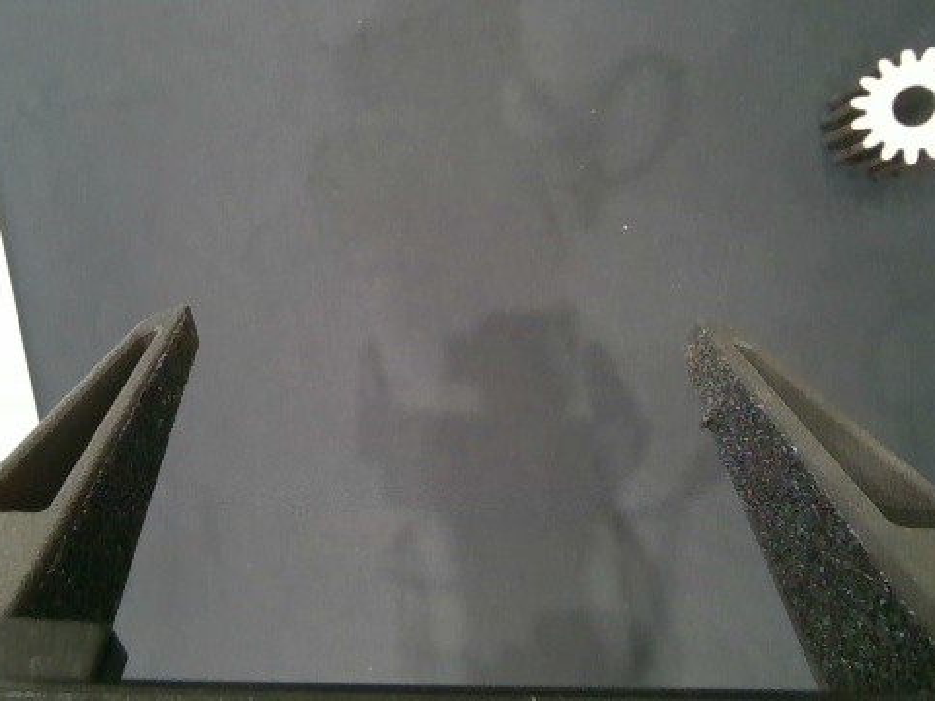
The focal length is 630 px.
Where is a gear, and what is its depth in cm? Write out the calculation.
Position in the image: (900, 115)
Edges: (878, 77), (932, 158)
Apparent size = √((932 - 878)² + (158 - 77)²) = 97 px
True size ≈ 3.7 cm
Distance from the camera = focal length · true size / apparent size = 630 · 3.7 / 97 = 24.0 cm
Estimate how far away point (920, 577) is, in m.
0.070
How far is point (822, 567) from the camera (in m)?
0.083
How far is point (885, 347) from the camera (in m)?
0.270
